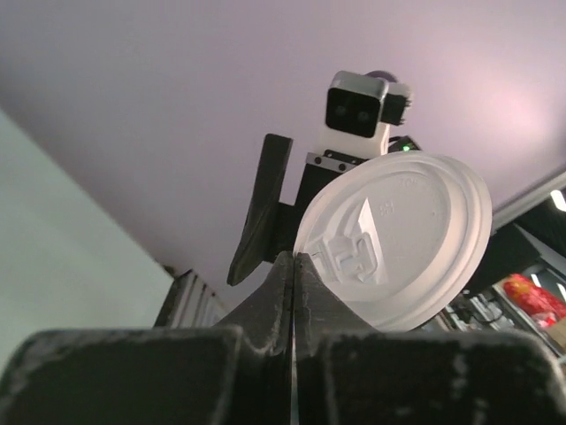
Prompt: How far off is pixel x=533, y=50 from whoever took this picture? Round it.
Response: The camera is 0.71 m from pixel x=533, y=50.

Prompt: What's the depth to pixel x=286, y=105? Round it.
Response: 0.74 m from the camera.

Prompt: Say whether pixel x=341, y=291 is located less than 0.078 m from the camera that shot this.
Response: No

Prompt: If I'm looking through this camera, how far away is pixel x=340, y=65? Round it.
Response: Looks like 0.71 m.

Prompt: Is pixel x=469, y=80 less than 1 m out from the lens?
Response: Yes

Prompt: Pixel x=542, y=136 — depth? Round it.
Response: Estimated at 0.78 m.

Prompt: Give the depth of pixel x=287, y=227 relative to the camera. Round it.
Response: Approximately 0.31 m.

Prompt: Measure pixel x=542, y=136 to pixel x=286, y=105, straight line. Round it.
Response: That's roughly 0.55 m.

